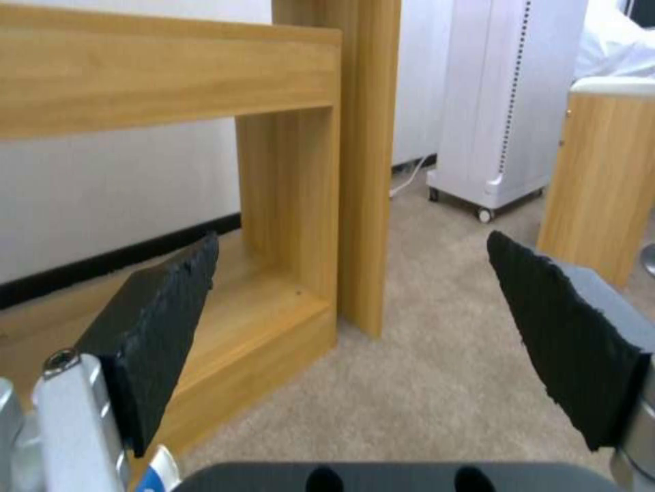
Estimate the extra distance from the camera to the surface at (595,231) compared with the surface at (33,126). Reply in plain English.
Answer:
Depth-wise, the surface at (595,231) exceeds the surface at (33,126) by 58.3 cm.
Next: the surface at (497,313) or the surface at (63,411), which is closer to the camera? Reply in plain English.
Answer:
Looking at the surface at (497,313) and the surface at (63,411), the camera sits closer to the surface at (63,411).
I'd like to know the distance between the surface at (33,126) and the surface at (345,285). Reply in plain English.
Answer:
The surface at (33,126) and the surface at (345,285) sit about 54.3 cm from each other.
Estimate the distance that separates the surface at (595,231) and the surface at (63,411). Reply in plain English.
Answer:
The segment joining the surface at (595,231) and the surface at (63,411) has a length of 114.9 cm.
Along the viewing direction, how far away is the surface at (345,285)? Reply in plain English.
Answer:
Looking through the camera, the surface at (345,285) is about 72.5 cm away.
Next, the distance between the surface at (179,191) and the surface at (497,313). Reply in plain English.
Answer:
As the crow flies, the surface at (179,191) to the surface at (497,313) is 93.5 cm.
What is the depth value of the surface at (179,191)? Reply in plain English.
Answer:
The z-distance from the camera to the surface at (179,191) is 102.4 cm.
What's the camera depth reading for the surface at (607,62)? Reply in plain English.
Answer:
The surface at (607,62) lies at roughly 163.4 cm from the camera.
